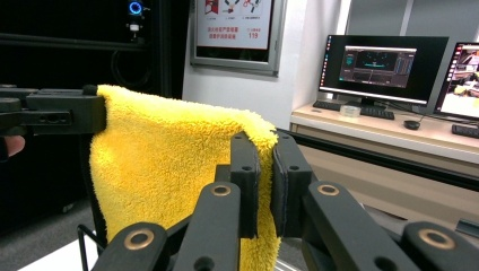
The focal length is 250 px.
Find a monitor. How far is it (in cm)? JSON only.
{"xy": [381, 68], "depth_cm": 139.8}
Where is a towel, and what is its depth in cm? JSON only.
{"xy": [160, 148], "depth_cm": 14.6}
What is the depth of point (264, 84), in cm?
138.4
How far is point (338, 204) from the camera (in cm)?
6.2
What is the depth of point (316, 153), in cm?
134.8
